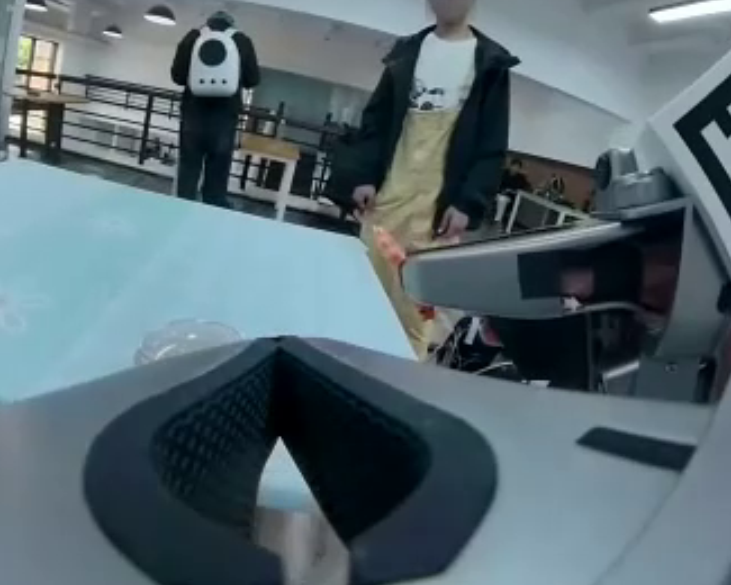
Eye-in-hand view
- 3D distance between the surface at column 246, row 203 and the plate seen at column 187, row 340: 2.84 metres
- depth difference (the surface at column 57, row 154 farther than the plate seen at column 187, row 340): 1.84 metres
- far object the surface at column 327, row 86 vs the surface at column 399, row 95: The surface at column 327, row 86
- estimated depth of the surface at column 525, row 16: 2.80 metres
